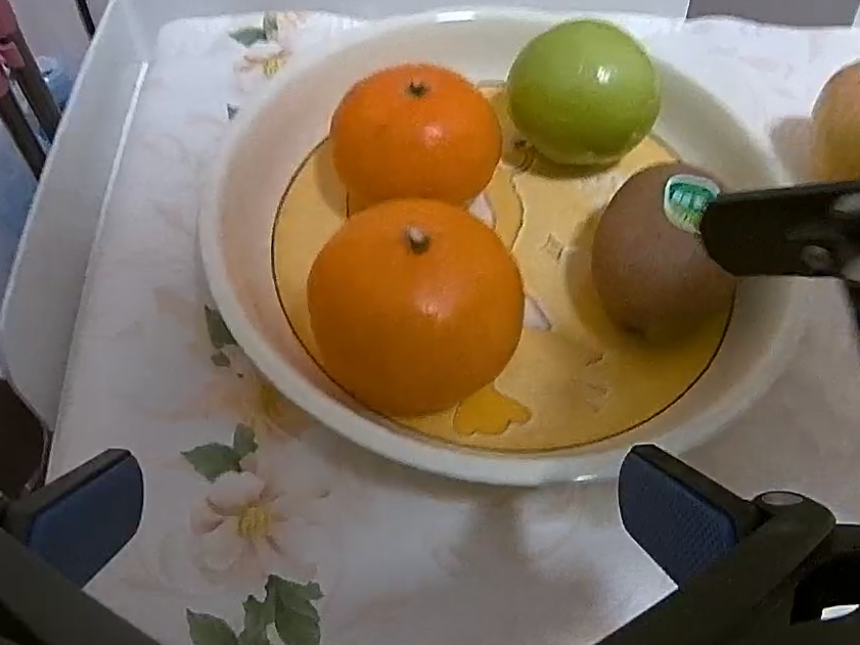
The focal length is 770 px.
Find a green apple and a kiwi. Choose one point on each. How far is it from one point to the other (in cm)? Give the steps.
Green apple: at (585, 94), depth ≈ 24.9 cm
Kiwi: at (659, 283), depth ≈ 21.4 cm
Gap in the image plane ≈ 6.5 cm
Depth gap = 24.9 - 21.4 = 3.5 cm
Straight-line distance = √(gap in the image plane² + depth gap²) = √(6.5² + 3.5²) = 7.4 cm
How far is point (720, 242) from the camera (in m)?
0.160
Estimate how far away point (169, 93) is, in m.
0.310
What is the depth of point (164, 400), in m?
0.228
